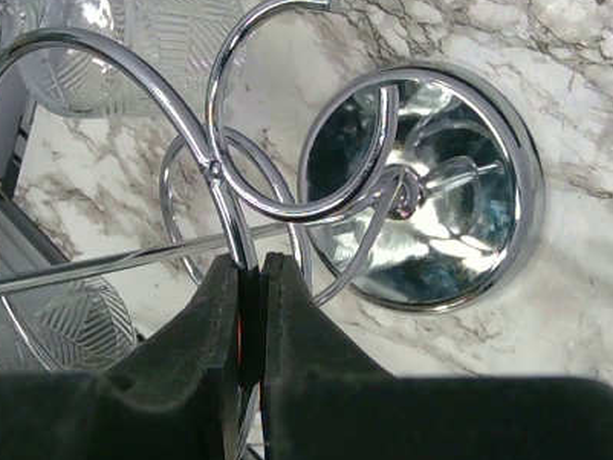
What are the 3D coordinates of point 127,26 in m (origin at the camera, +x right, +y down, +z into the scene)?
(-0.066, -0.075, 0.215)

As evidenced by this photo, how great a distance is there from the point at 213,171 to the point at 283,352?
0.057 m

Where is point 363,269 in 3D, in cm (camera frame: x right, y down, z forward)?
(3.2, 2.3, 35.0)

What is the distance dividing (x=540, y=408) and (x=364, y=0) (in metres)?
0.355

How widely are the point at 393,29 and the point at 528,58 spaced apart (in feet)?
0.262

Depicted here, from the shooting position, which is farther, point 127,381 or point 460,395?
point 127,381

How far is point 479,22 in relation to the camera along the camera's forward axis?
0.322 meters

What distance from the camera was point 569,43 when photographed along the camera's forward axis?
30.0 centimetres

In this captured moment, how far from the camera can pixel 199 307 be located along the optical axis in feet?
0.347

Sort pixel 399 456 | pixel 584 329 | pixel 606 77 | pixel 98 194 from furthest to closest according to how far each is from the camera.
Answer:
pixel 98 194
pixel 584 329
pixel 606 77
pixel 399 456

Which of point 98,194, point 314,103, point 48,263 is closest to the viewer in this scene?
point 314,103

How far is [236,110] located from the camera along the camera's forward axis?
0.423m

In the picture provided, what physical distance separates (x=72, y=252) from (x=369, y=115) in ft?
1.124

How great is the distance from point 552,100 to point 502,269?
0.304 ft

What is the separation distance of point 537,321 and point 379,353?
0.103m

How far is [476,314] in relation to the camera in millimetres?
352

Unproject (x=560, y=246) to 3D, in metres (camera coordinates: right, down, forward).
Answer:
(0.134, 0.009, 0.320)

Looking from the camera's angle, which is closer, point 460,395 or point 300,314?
point 460,395

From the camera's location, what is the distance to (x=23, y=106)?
0.591 metres

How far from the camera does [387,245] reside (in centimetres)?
34.7

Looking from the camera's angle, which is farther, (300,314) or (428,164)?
(428,164)

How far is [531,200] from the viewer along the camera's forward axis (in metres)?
0.310

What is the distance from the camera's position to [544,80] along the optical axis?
12.19 inches
